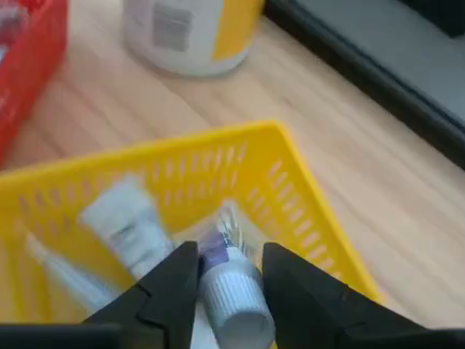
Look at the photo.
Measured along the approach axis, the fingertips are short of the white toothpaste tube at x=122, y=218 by 5.6 cm.
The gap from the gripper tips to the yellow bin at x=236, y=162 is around 9.1 cm.
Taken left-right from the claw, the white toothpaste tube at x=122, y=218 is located 4.9 cm left.
